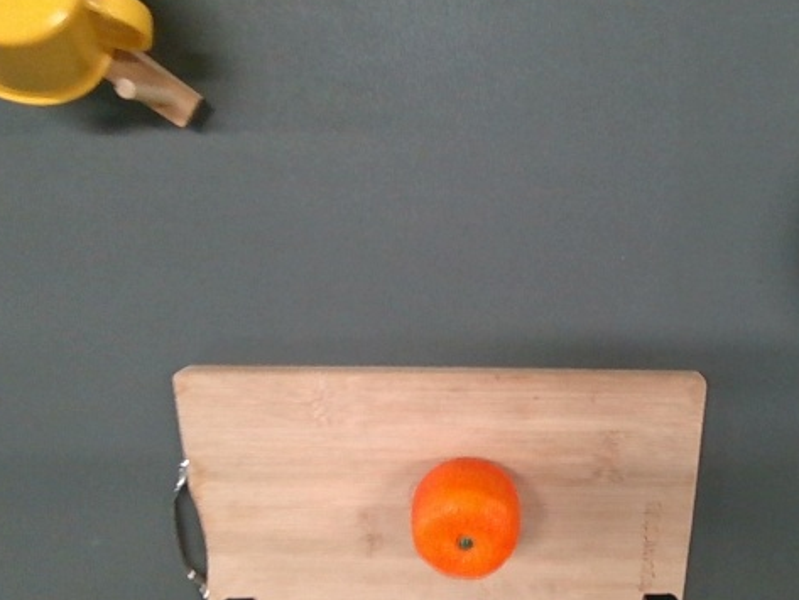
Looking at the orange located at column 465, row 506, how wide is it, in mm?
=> Around 63 millimeters across.
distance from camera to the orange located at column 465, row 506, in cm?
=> I'd say 37.2 centimeters.
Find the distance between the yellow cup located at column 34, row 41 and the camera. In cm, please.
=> Estimated at 27.0 centimeters.
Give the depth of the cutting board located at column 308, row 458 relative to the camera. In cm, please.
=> Somewhere near 42.2 centimeters.
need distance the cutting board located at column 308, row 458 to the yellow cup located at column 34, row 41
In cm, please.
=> Roughly 25.3 centimeters in a straight line.
